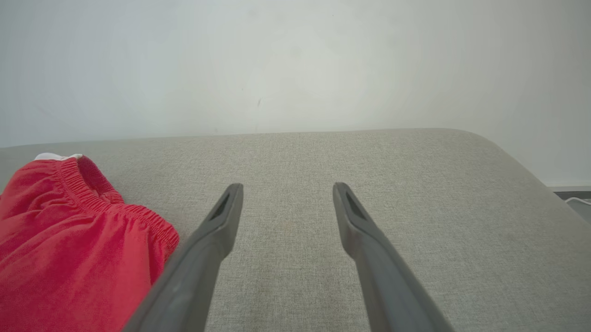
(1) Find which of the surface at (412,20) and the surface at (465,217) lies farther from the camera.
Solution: Of the surface at (412,20) and the surface at (465,217), the one with the larger depth is the surface at (412,20).
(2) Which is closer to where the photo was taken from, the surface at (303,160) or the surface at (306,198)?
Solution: Depth-wise, of the surface at (303,160) and the surface at (306,198), the nearer is the surface at (306,198).
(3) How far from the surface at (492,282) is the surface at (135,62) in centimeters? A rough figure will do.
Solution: The vector from the surface at (135,62) to the surface at (492,282) has a length of 66 cm.
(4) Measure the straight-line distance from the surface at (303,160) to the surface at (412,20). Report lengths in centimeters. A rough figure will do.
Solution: The actual distance between the surface at (303,160) and the surface at (412,20) is close to 35 cm.
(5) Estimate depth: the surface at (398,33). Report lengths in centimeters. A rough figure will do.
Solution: The camera is separated from the surface at (398,33) by 42 cm.
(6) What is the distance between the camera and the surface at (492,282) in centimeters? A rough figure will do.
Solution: The distance between the lens and the surface at (492,282) is 18 cm.
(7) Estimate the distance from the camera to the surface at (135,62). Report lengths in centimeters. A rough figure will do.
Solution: From where the picture was taken, the surface at (135,62) is about 46 cm away.
